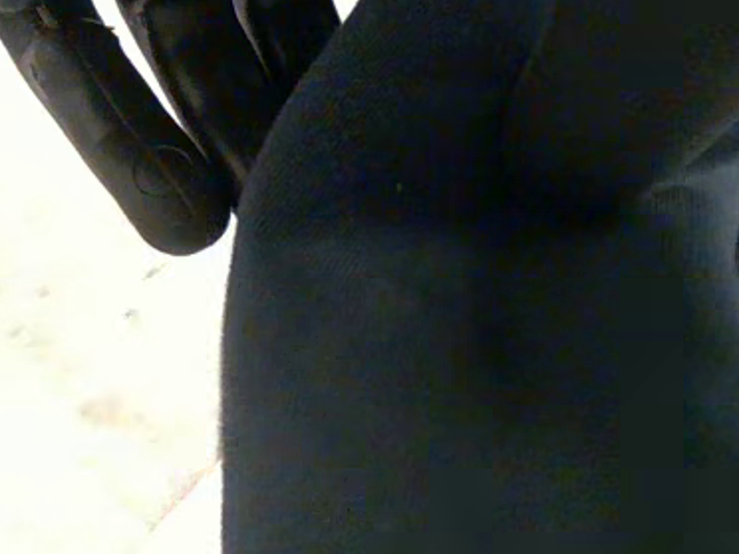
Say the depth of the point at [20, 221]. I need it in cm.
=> 62.2 centimetres.
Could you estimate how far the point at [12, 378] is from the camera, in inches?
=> 24.0 inches.
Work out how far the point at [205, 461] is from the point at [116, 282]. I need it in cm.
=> 17.9 centimetres.
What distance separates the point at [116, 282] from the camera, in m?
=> 0.666 metres.
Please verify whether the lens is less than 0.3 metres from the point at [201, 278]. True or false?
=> False.
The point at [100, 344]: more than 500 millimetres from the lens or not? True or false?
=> True.
